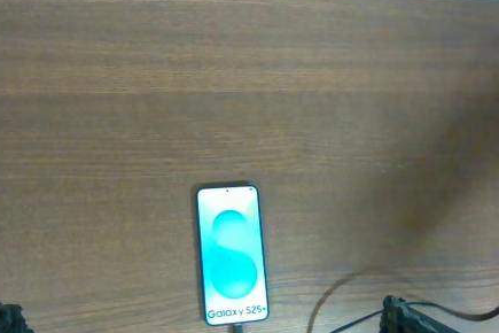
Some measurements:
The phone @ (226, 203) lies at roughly 443 millimeters from the camera.
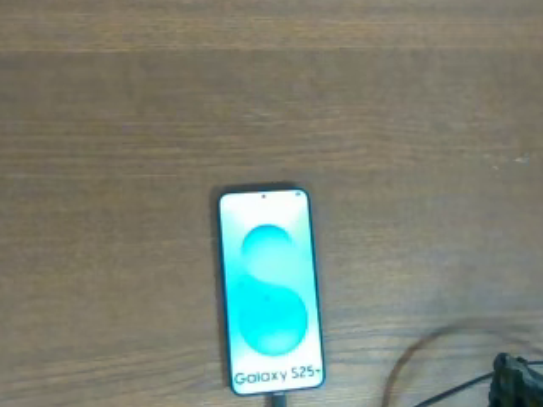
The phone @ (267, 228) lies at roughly 442 millimeters from the camera.
